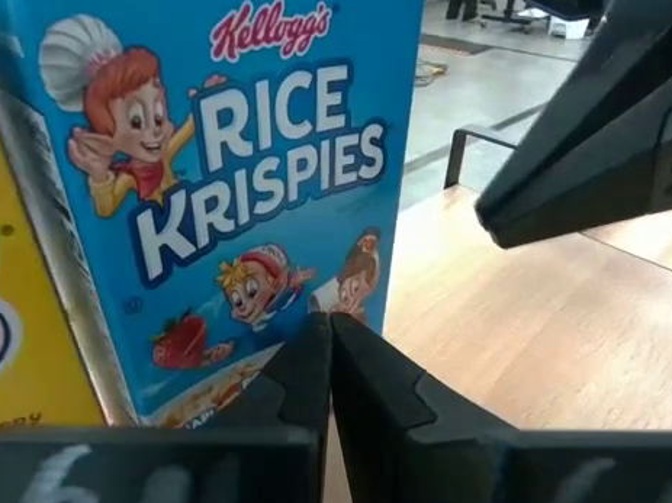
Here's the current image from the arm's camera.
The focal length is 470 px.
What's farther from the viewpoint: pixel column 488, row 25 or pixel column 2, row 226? The farther one is pixel column 488, row 25.
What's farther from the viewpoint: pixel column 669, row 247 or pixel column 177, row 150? The farther one is pixel column 669, row 247.
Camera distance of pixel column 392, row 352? It's roughly 3.3in from the lens.
